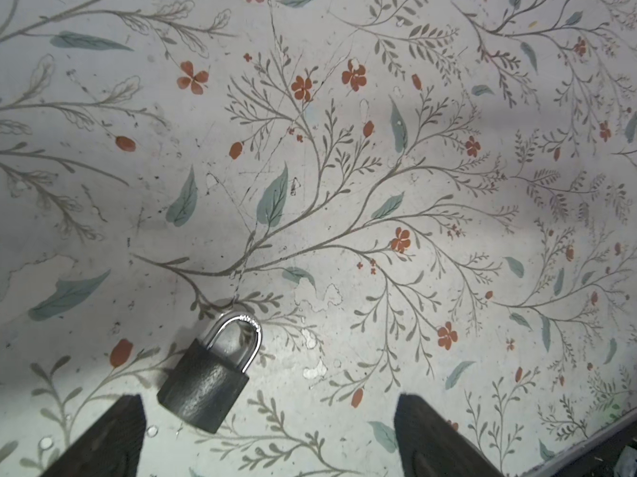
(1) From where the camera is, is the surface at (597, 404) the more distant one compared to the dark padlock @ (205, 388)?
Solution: yes
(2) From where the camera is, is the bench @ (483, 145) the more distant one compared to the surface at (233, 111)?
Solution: yes
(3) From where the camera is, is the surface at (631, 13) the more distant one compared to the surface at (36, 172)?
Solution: yes
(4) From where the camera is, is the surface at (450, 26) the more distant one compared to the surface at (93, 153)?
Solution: yes
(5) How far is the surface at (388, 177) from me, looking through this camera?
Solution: 20.3 cm
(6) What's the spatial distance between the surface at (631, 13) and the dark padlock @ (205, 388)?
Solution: 48.4 cm
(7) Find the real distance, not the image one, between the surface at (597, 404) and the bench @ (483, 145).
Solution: 26.2 cm
